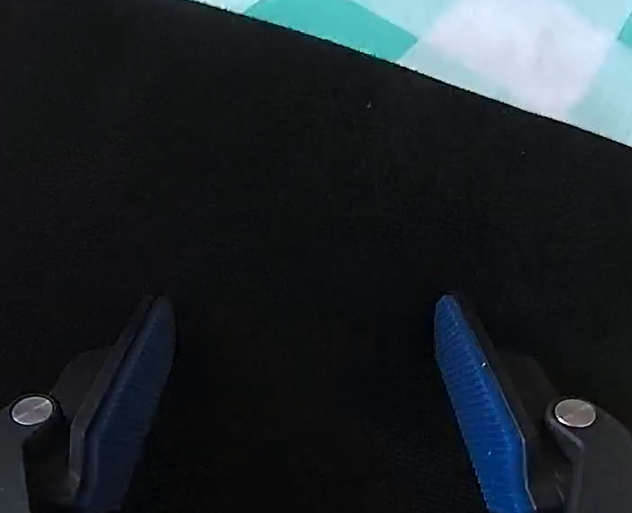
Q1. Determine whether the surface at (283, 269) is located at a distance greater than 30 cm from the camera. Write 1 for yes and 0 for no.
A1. 0

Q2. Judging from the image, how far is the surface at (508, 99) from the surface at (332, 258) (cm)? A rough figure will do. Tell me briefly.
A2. The surface at (508, 99) and the surface at (332, 258) sit about 9 cm from each other.

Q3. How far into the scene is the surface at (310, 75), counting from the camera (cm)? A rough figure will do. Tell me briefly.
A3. The estimated depth of the surface at (310, 75) from the camera is 16 cm.

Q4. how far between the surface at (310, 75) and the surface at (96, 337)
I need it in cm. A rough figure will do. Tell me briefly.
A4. As the crow flies, the surface at (310, 75) to the surface at (96, 337) is 10 cm.

